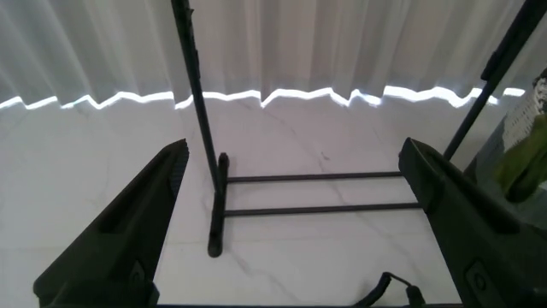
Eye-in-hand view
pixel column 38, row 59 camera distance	120 cm
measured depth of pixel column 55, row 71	125 cm
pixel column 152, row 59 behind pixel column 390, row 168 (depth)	19 cm
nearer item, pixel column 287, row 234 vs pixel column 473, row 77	pixel column 287, row 234
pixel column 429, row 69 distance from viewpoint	139 cm
